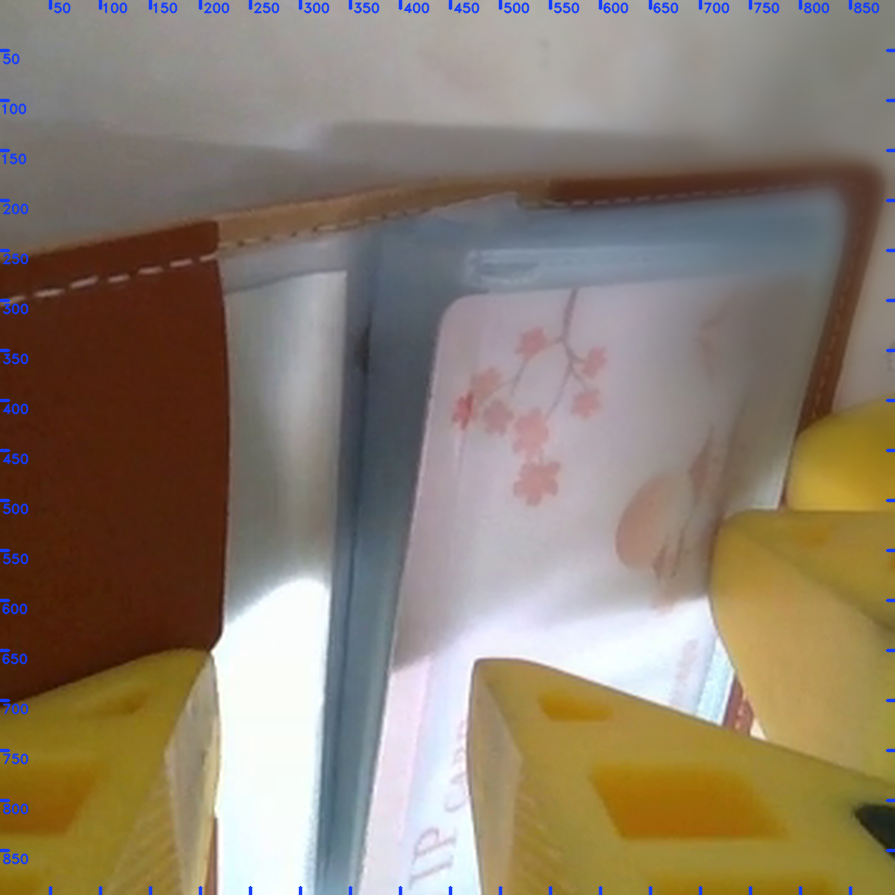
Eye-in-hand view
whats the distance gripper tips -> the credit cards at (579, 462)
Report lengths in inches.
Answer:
1.4 inches
